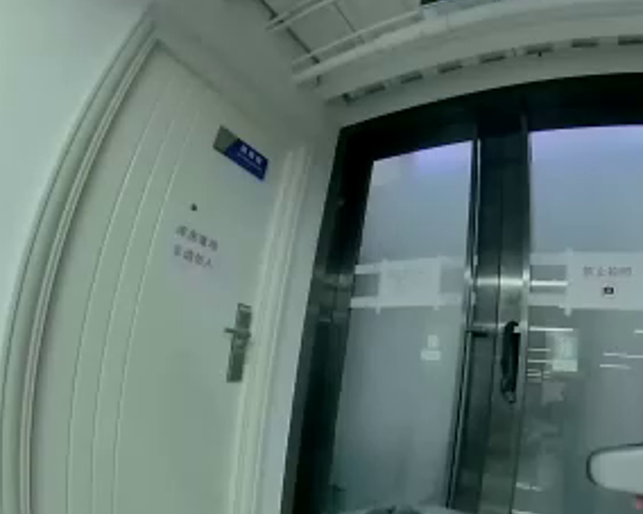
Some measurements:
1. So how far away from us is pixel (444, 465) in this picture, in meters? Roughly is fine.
About 1.14 m
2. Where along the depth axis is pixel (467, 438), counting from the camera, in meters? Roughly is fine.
About 1.11 m
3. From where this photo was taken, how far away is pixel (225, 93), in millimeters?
About 1492 mm
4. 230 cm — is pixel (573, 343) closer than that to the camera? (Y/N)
Y
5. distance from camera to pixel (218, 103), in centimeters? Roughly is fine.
About 149 cm
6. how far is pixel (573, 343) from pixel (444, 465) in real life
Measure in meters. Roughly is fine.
About 0.72 m
